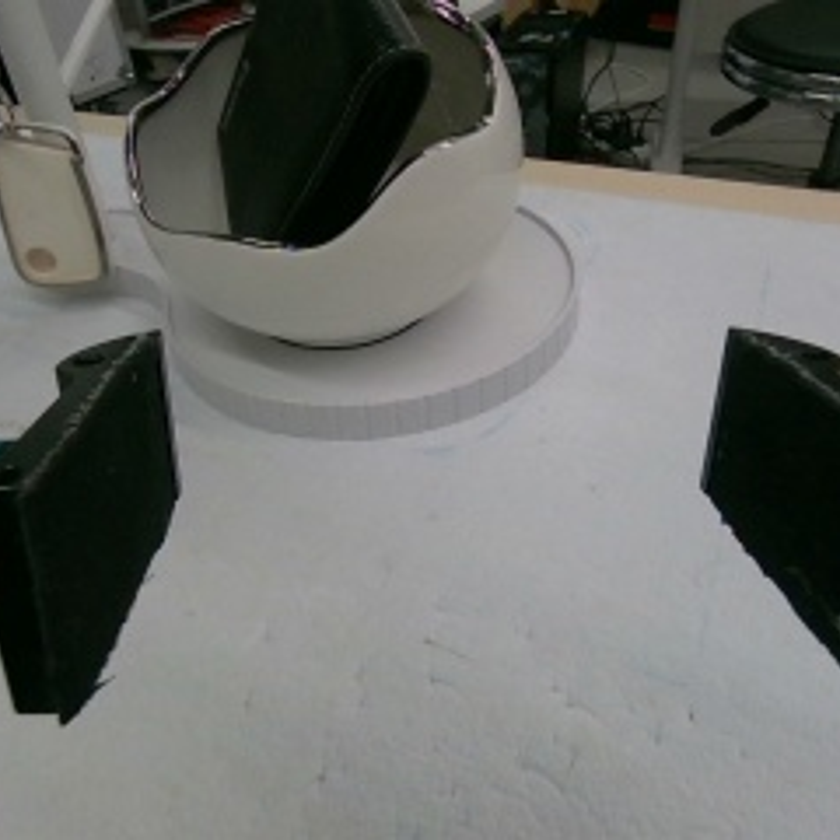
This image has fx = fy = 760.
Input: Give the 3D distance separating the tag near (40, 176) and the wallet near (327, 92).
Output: about 15.8 centimeters
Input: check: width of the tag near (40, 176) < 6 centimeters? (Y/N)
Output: Y
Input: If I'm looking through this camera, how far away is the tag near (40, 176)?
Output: about 30.2 centimeters
